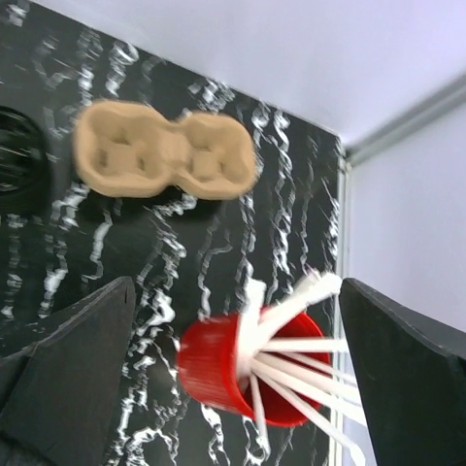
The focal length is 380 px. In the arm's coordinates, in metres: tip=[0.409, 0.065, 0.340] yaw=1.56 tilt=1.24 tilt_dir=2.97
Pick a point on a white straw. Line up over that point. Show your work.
White straw: pixel (287, 393)
Spot straight below the gripper: (114, 341)
Gap right in the picture ≈ 0.145 m
Gap up in the picture ≈ -0.052 m
Picture right, in the arm's axes = (cos(yaw), sin(yaw)) = (cos(1.56), sin(1.56)) = (0.011, 1.000)
Picture up, in the arm's axes = (-sin(yaw), cos(yaw)) = (-1.000, 0.011)
Move = gap right * picture right + gap up * picture up = 0.145 * (0.011, 1.000) + (-0.052) * (-1.000, 0.011) = (0.054, 0.144) m
Target = tip + move = (0.409, 0.065) + (0.054, 0.144) = (0.463, 0.209) m
Distance to move = sqrt(0.054^2 + 0.144^2) = 0.154 m
Lined up before the move (within 0.02 m)? 0.154 >= 0.02, so no
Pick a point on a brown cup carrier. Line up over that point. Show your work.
Brown cup carrier: pixel (132, 152)
Spot straight below the gripper: (114, 341)
Gap right in the picture ≈ -0.006 m, ignoring height (the point only appears right of the landing spot because of the viewpoint)
Gap up in the picture ≈ 0.221 m
Picture right, in the arm's axes = (cos(yaw), sin(yaw)) = (cos(1.56), sin(1.56)) = (0.011, 1.000)
Picture up, in the arm's axes = (-sin(yaw), cos(yaw)) = (-1.000, 0.011)
Move = gap right * picture right + gap up * picture up = -0.006 * (0.011, 1.000) + 0.221 * (-1.000, 0.011) = (-0.221, -0.004) m
Target = tip + move = (0.409, 0.065) + (-0.221, -0.004) = (0.188, 0.061) m
Distance to move = sqrt((-0.221)^2 + (-0.004)^2) = 0.221 m
Lined up before the move (within 0.02 m)? 0.221 >= 0.02, so no
